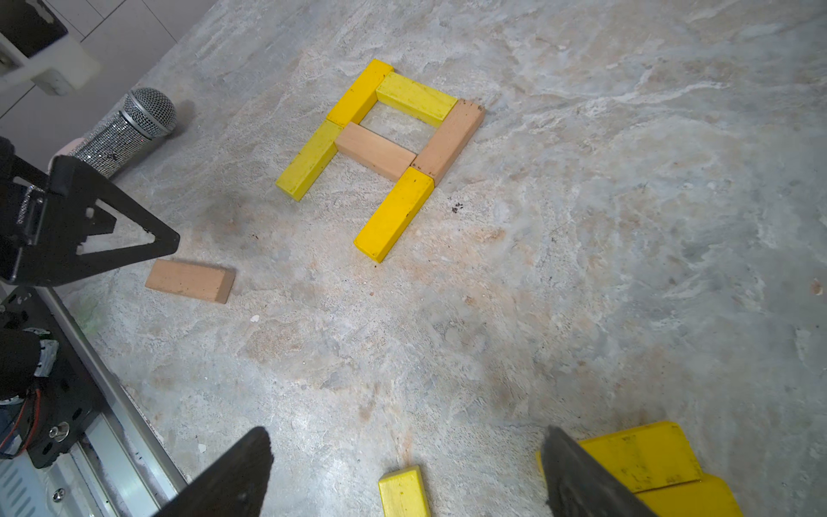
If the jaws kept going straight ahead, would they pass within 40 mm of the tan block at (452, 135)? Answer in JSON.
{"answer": false}
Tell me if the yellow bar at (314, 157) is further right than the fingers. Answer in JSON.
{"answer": false}
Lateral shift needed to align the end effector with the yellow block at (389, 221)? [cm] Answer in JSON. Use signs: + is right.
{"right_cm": -1.3}
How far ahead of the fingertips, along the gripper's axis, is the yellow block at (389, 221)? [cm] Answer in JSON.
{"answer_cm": 20.1}
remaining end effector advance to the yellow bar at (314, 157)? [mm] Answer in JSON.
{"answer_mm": 269}
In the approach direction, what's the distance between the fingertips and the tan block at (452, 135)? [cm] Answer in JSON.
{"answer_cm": 25.2}
